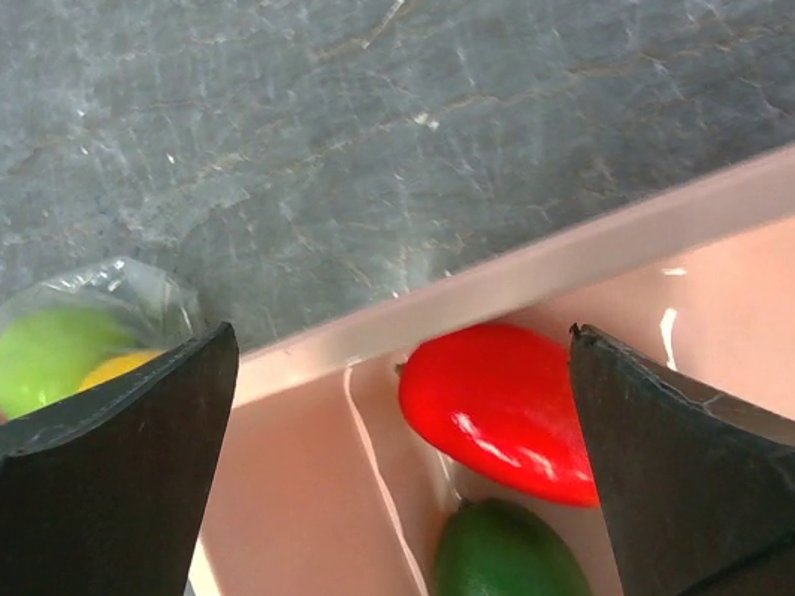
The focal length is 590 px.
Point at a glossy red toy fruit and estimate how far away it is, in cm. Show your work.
Location: (486, 395)
Edge pixels: (486, 476), (534, 334)
Apparent size = √((534 - 486)² + (476 - 334)²) = 150 px
Real size ≈ 6.0 cm
Depth = focal length × real size / apparent size = 590 × 6.0 / 150 = 23.6 cm
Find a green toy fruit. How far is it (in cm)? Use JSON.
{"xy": [41, 357], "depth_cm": 31.2}
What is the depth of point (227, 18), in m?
0.33
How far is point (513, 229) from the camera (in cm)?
28.0
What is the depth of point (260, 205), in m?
0.33
